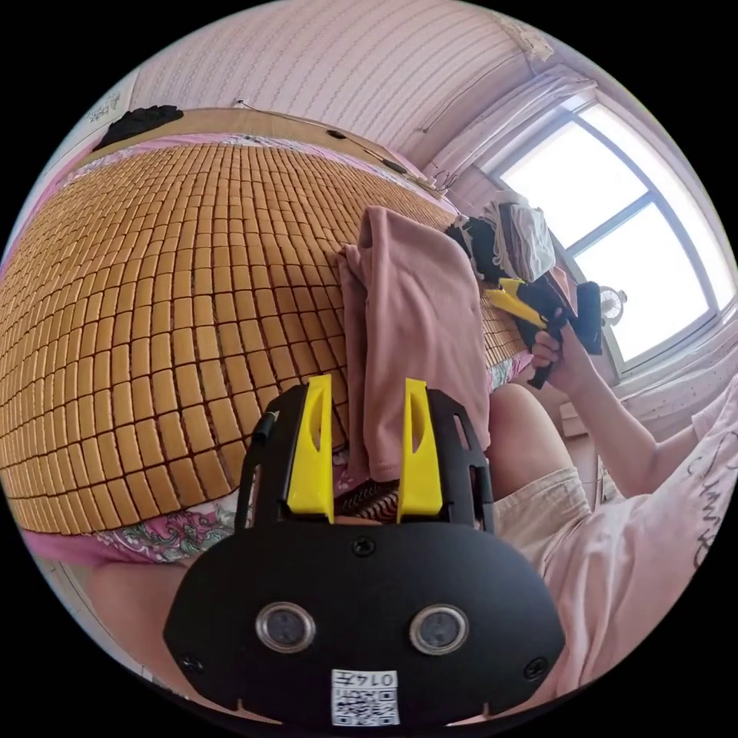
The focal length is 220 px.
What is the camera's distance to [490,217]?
0.63 m

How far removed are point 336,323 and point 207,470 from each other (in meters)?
0.25

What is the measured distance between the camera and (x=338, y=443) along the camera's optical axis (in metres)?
0.25

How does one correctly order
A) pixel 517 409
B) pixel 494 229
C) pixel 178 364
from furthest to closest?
pixel 494 229 → pixel 517 409 → pixel 178 364

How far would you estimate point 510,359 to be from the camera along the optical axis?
25.69 inches

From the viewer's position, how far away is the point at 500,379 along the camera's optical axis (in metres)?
0.59

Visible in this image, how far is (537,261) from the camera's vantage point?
1.975 feet

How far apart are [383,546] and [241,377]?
0.23 meters

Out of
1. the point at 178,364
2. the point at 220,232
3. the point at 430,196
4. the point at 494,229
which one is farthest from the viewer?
the point at 430,196

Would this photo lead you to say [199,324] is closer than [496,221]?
Yes

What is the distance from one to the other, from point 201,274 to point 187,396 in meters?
0.17

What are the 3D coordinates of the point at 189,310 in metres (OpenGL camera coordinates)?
(-0.225, 0.082, -0.205)

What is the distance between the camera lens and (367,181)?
65.8 centimetres

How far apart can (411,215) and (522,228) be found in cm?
42.3

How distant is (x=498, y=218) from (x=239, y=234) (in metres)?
0.84

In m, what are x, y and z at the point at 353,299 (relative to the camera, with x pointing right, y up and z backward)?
(-0.027, 0.120, -0.326)

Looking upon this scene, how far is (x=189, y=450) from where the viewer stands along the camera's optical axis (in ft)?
0.53

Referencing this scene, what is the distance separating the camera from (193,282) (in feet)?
0.71

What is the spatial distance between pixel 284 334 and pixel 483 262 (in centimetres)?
87.5

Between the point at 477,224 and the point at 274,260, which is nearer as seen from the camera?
the point at 274,260

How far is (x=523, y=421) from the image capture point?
1.395 feet

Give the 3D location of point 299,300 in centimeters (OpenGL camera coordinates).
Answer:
(-10.5, 11.0, -29.7)

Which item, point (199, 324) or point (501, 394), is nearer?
point (199, 324)
